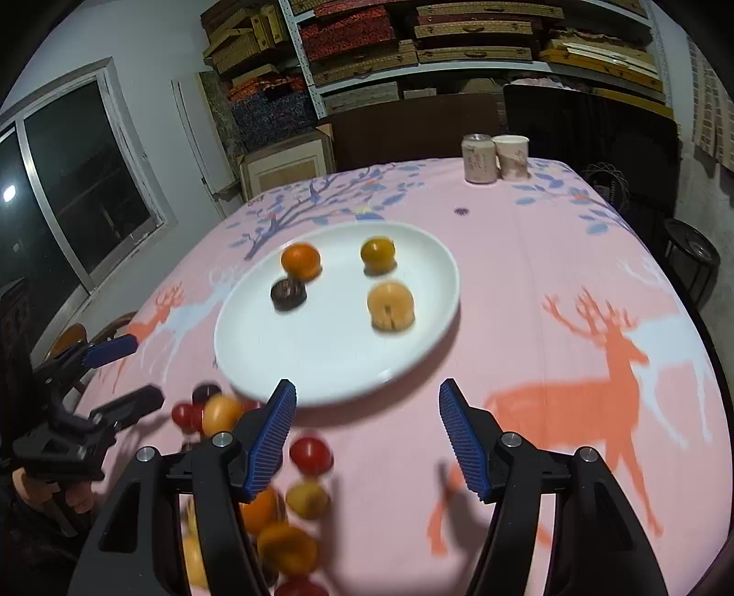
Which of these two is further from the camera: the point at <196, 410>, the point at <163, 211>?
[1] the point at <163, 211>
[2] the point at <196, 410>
[1] the point at <163, 211>
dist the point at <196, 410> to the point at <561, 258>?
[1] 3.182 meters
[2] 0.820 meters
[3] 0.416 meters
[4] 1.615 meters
[3] 0.416 meters
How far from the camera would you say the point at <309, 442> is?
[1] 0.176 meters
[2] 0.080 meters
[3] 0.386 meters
[1] 0.176 meters
